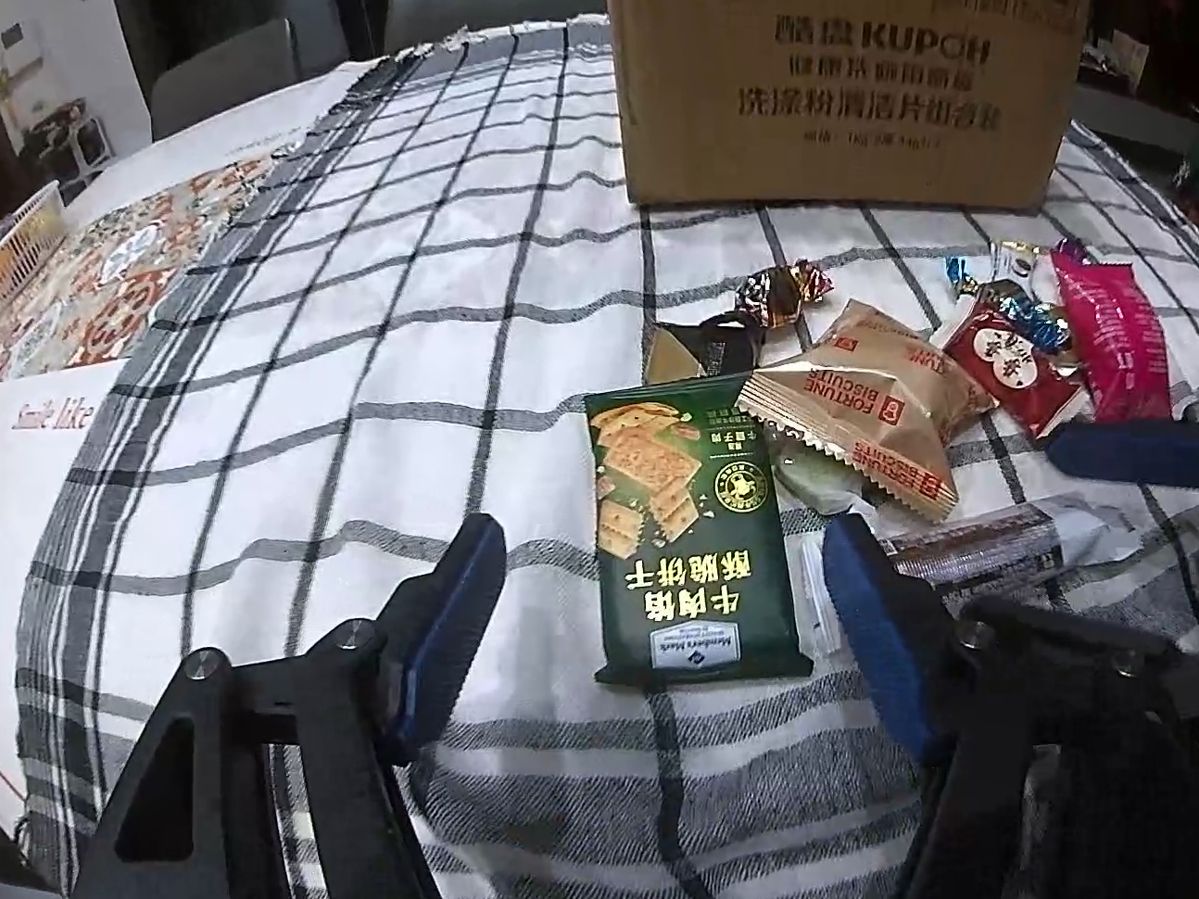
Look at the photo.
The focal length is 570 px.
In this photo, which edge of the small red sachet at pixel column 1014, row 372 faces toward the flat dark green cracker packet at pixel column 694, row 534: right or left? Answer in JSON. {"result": "left"}
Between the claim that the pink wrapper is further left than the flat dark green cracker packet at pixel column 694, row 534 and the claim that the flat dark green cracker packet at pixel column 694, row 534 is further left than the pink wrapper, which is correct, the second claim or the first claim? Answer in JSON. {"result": "the second claim"}
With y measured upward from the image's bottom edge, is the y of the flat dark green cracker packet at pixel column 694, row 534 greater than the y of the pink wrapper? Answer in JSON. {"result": "no"}
